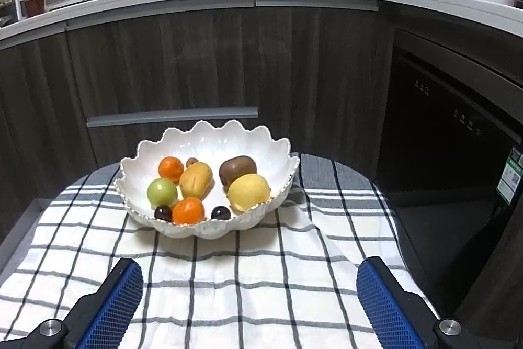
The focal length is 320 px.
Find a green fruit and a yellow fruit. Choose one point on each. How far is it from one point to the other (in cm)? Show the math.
Green fruit: pixel (161, 191), depth ≈ 46.7 cm
Yellow fruit: pixel (248, 191), depth ≈ 45.1 cm
Gap across the image ≈ 12.9 cm
Depth gap = 46.7 - 45.1 = 1.6 cm
Total distance = sqrt(gap across the image^2 + depth gap^2) = sqrt(12.9^2 + 1.6^2) = 13.0 cm
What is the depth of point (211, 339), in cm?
31.2
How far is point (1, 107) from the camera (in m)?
0.944
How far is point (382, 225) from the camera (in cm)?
45.3
